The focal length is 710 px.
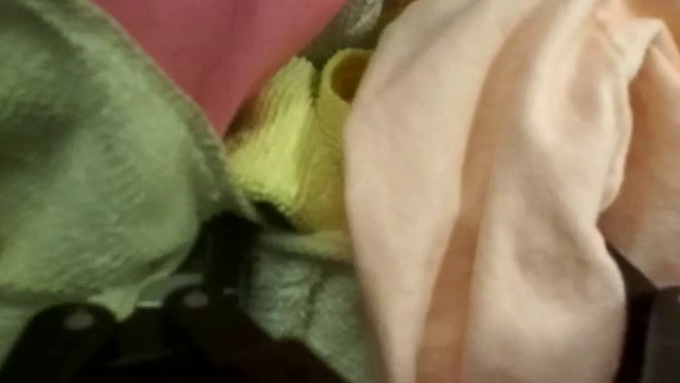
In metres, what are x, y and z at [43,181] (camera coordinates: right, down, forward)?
(-0.055, -0.002, 0.127)

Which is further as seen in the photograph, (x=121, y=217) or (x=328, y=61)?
(x=328, y=61)

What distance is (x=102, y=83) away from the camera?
0.388 feet

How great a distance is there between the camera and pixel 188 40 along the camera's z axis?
5.24 inches

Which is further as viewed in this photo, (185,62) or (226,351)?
(185,62)

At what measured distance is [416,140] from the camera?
0.459 feet

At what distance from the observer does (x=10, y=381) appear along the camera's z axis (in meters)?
0.096

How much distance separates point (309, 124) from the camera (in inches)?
6.09

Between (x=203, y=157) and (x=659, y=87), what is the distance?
97 millimetres

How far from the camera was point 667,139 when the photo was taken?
0.516 feet

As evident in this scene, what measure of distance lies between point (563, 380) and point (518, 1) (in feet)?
0.241

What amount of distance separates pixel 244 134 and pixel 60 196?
0.134 feet

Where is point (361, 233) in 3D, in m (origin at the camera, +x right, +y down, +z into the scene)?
(0.004, 0.008, 0.137)

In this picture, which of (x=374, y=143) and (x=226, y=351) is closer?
(x=226, y=351)

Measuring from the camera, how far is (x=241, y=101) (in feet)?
0.484

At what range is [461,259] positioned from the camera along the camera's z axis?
14.1cm

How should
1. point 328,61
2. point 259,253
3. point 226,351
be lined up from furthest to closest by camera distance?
1. point 328,61
2. point 259,253
3. point 226,351

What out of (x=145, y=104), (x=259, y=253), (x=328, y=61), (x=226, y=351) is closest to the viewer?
(x=226, y=351)

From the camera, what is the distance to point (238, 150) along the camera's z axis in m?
0.147

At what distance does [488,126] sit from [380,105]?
2.1cm

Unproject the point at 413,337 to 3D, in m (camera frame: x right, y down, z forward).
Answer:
(0.013, 0.027, 0.137)

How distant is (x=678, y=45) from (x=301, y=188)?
0.086 m

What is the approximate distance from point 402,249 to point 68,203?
0.063m
